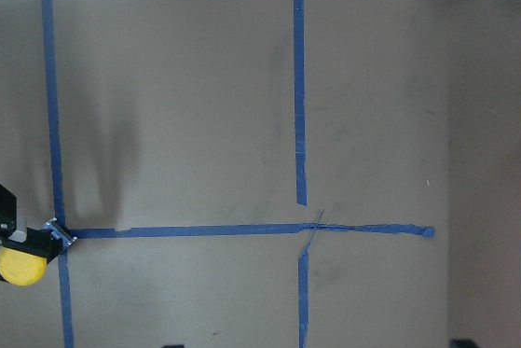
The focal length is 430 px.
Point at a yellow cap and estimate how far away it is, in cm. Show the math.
Pixel: (20, 269)
Edges: (15, 283), (24, 253)
Apparent size = √((24 - 15)² + (283 - 253)²) = 31 px
Real size ≈ 2.7 cm
Depth = focal length × real size / apparent size = 430 × 2.7 / 31 = 37.5 cm
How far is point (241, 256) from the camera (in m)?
0.44
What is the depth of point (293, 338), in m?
0.45
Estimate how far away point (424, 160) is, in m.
0.43
